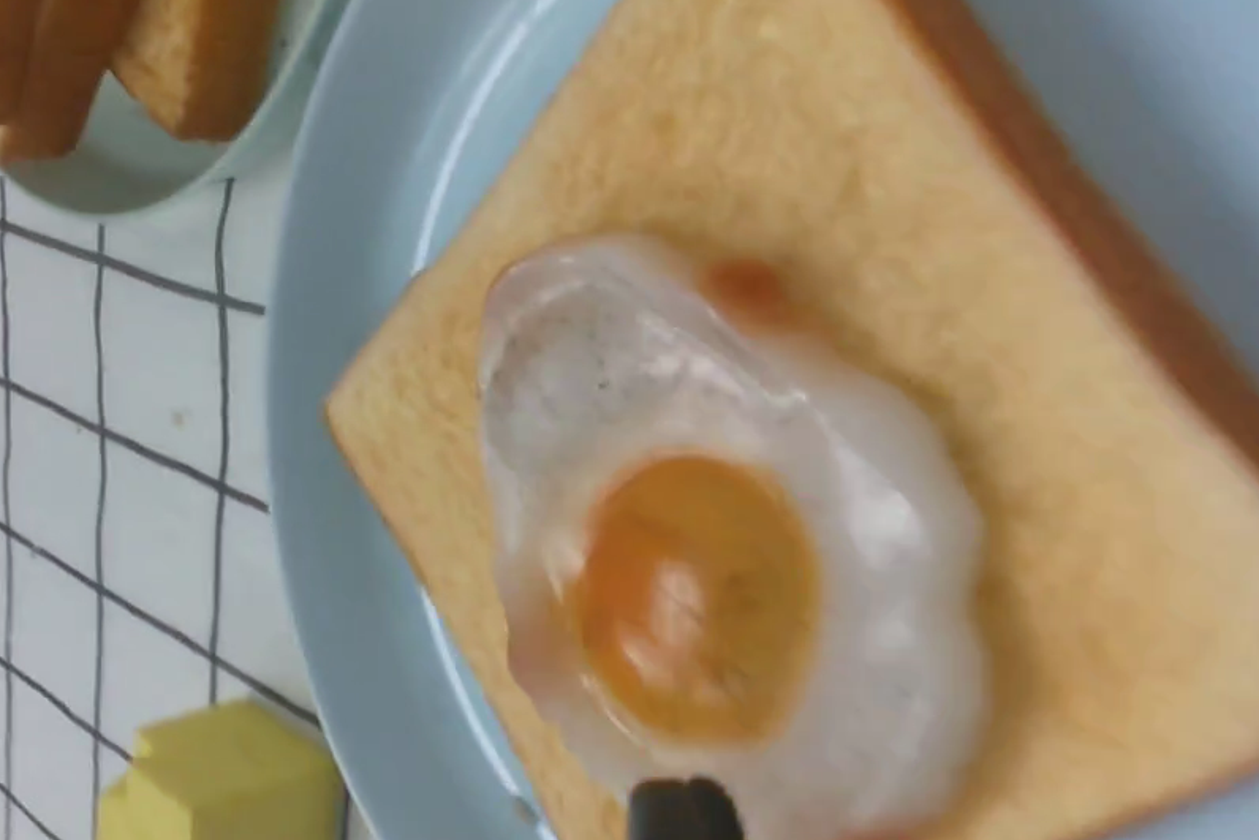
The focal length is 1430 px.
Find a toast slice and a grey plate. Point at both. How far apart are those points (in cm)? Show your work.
Toast slice: pixel (190, 64), depth ≈ 25.8 cm
Grey plate: pixel (1209, 56), depth ≈ 14.4 cm
Offset across the image ≈ 12.7 cm
Depth offset = 25.8 - 14.4 = 11.4 cm
Total distance = sqrt(offset across the image^2 + depth offset^2) = sqrt(12.7^2 + 11.4^2) = 17.1 cm
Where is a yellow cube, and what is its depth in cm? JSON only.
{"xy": [219, 815], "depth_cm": 27.8}
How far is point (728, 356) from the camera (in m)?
0.170
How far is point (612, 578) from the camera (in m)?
0.189
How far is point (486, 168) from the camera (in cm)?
22.6
